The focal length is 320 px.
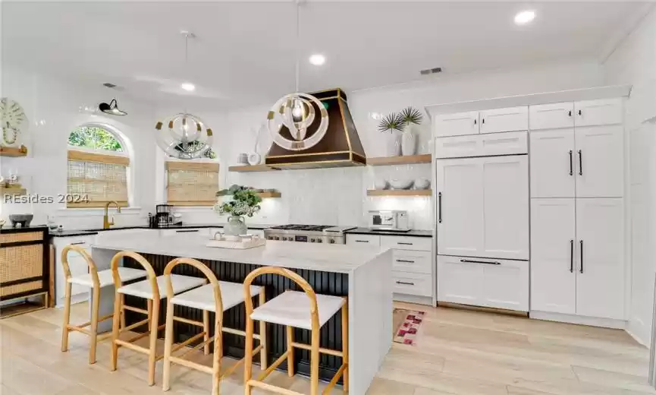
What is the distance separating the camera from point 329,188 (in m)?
4.98

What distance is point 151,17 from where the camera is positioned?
110 inches

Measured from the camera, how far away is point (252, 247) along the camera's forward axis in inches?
103

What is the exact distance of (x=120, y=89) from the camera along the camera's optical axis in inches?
181

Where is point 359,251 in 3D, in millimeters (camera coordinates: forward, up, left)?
(2418, -404, -231)

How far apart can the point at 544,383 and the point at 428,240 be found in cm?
180

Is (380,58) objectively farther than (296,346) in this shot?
Yes

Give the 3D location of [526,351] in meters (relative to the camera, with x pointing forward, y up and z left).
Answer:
(2.69, -1.27, -1.65)

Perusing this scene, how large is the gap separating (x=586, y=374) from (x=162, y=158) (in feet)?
19.5

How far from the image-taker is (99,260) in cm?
292

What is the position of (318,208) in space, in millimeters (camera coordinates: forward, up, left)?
(5078, -172, 154)

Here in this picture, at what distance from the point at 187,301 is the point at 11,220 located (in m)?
3.09

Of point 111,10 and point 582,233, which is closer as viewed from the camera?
point 111,10

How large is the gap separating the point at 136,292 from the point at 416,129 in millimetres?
3704

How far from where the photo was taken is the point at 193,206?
5.68 meters

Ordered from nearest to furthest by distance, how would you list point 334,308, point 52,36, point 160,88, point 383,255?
point 334,308 → point 383,255 → point 52,36 → point 160,88

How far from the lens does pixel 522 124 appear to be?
3447mm

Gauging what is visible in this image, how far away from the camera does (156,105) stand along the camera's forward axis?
5402 mm

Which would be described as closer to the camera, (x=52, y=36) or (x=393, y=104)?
(x=52, y=36)

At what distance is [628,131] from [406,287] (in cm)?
268

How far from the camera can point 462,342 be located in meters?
2.87

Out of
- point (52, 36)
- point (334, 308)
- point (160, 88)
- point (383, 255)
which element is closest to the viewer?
point (334, 308)

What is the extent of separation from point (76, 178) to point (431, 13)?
16.1 ft
